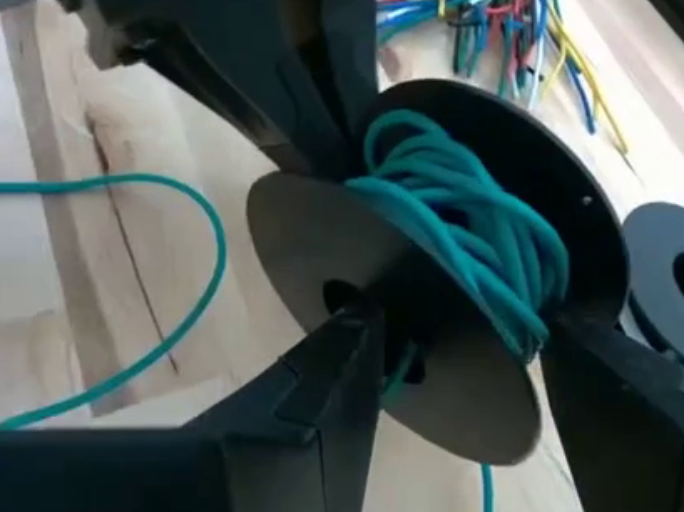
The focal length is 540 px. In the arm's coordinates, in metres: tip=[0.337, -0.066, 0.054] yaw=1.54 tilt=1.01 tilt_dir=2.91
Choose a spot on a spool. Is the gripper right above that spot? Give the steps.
Spool: at (338, 256)
Spot straight below the gripper: (466, 317)
Error right in the picture ~ -0.027 m
Error up in the picture ~ 0.009 m
Picture right, in the arm's axes = (cos(yaw), sin(yaw)) = (cos(1.54), sin(1.54)) = (0.031, 1.000)
Picture up, in the arm's axes = (-sin(yaw), cos(yaw)) = (-1.000, 0.031)
Move = error right * picture right + error up * picture up = -0.027 * (0.031, 1.000) + 0.009 * (-1.000, 0.031) = (-0.010, -0.027) m
Target = tip + move = (0.337, -0.066) + (-0.010, -0.027) = (0.327, -0.093) m
Distance to move = sqrt((-0.010)**2 + (-0.027)**2) = 0.029 m
Lined up (within 0.02 m)? 0.029 >= 0.02, so no
